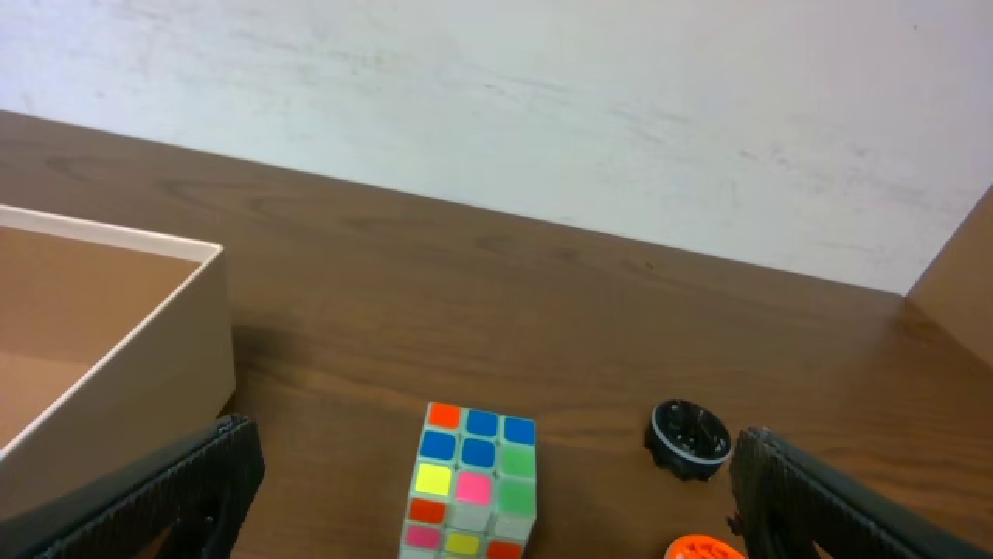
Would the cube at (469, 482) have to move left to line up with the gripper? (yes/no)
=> No
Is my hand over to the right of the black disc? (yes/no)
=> No
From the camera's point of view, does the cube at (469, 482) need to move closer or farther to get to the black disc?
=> farther
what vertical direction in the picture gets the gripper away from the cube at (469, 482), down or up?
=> up
